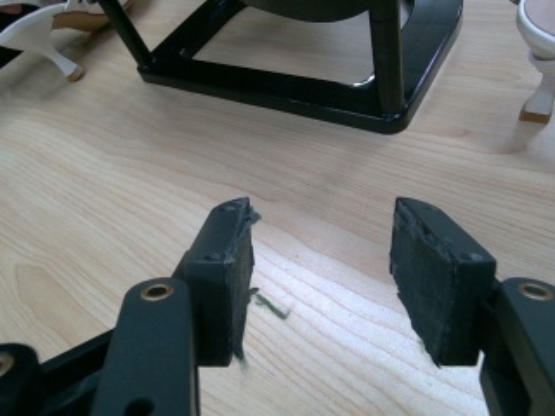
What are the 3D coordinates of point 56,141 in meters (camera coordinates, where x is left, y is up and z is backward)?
(0.206, 0.062, -0.358)

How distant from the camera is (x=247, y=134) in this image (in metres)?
0.287

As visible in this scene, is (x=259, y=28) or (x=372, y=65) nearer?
(x=372, y=65)

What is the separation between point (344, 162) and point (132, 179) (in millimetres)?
164

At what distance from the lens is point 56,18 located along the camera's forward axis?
1.401 ft

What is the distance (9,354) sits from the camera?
0.057m

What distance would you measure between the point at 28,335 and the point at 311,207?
0.634 ft

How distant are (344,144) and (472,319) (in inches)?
7.53

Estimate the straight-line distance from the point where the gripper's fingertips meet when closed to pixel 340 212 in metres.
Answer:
0.114

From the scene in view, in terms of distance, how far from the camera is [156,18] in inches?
17.76

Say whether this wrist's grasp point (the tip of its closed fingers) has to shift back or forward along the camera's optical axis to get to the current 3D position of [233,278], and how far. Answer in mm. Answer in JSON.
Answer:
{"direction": "back", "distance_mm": 37}

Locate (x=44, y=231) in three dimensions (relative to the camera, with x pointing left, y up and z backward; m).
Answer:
(0.176, -0.018, -0.291)

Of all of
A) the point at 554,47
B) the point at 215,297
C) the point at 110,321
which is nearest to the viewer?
the point at 215,297

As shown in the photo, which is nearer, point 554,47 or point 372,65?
point 554,47

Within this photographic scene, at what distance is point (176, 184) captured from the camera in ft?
0.913

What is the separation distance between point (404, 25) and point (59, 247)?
308 millimetres

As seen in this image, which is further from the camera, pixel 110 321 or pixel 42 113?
pixel 42 113

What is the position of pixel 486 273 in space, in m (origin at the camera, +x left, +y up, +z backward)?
(-0.040, -0.012, -0.069)

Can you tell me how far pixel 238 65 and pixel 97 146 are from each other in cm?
14.4

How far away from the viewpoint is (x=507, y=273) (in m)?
0.177

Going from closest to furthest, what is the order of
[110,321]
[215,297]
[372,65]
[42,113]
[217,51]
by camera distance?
[215,297]
[110,321]
[372,65]
[217,51]
[42,113]

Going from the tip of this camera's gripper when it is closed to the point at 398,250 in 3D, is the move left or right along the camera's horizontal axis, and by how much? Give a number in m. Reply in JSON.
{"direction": "right", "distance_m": 0.019}

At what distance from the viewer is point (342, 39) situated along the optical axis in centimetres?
32.2

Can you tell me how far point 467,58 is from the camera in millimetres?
266

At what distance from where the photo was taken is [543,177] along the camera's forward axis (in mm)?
198

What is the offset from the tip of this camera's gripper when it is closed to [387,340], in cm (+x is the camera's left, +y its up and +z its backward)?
(-3.9, -5.6, -6.3)

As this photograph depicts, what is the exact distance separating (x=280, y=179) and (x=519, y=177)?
14.1 centimetres
